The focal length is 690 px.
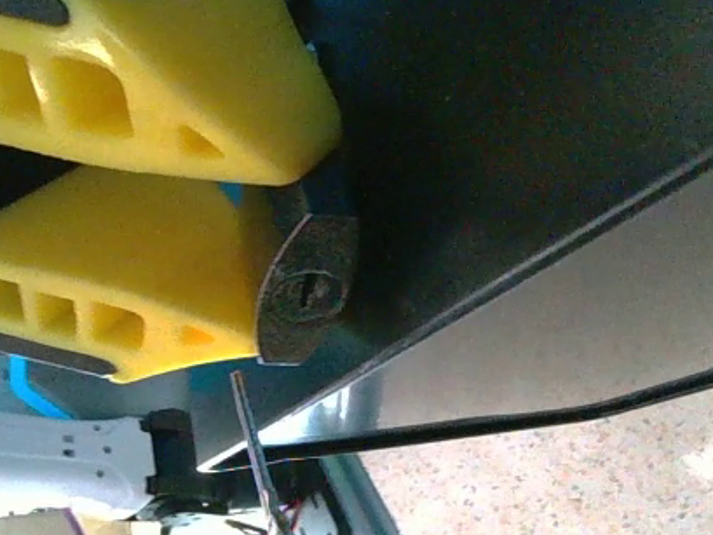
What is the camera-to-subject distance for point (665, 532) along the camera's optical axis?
260 mm

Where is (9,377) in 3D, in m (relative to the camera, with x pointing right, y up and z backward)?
(-0.405, -0.127, -0.755)

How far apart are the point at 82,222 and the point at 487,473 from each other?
285mm

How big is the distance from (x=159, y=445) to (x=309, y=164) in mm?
460

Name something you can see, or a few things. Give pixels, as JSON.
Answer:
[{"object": "key", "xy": [258, 450]}]

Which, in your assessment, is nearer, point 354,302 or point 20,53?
point 20,53

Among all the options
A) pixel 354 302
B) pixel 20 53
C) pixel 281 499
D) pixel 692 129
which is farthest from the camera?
pixel 281 499

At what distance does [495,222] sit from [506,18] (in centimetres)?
2.3

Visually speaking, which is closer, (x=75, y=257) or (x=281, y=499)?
(x=75, y=257)

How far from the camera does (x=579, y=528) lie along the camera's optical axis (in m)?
0.30

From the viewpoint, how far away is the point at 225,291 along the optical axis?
115 mm

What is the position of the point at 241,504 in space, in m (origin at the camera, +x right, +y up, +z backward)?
(-0.092, -0.190, -0.528)

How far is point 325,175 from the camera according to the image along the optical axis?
0.10m

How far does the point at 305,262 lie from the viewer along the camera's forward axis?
0.09m

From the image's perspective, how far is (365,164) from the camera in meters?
0.11

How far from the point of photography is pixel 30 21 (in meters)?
0.08

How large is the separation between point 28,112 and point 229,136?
31 mm

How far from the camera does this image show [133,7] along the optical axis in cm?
8.4
